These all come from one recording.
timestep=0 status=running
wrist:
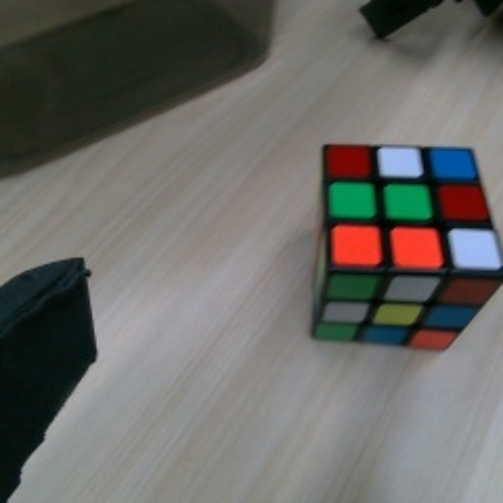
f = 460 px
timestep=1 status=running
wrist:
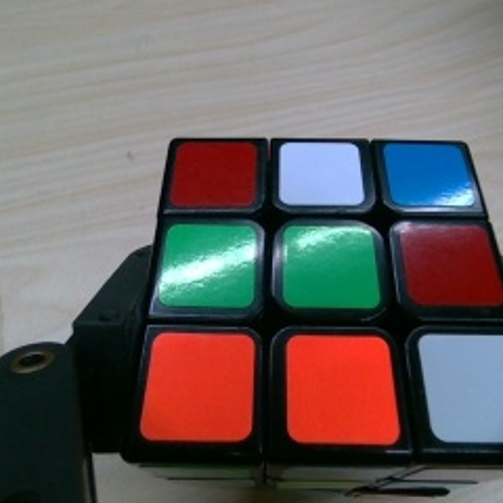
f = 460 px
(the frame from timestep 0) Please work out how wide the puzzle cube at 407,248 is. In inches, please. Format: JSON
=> {"estimate_in": 2.2}
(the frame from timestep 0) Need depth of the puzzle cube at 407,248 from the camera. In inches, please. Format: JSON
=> {"estimate_in": 5.6}
